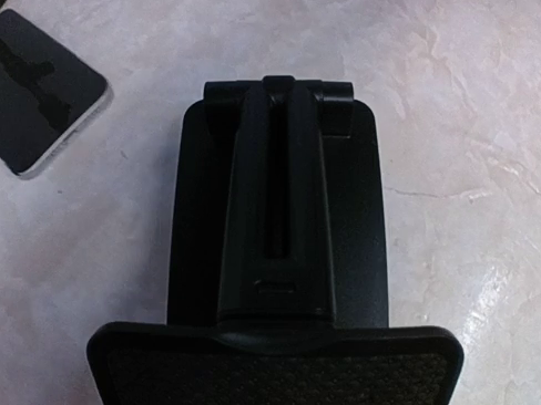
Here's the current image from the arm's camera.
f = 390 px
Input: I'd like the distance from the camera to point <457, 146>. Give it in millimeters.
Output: It's 186 mm away.
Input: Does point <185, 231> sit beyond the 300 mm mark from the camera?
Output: No
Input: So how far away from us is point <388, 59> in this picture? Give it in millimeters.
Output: It's 207 mm away.
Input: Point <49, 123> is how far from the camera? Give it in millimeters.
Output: Depth: 180 mm.
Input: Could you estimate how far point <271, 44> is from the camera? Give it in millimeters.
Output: About 209 mm from the camera.
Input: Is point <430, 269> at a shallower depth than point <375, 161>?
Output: No
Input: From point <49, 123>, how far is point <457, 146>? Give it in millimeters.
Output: roughly 211 mm
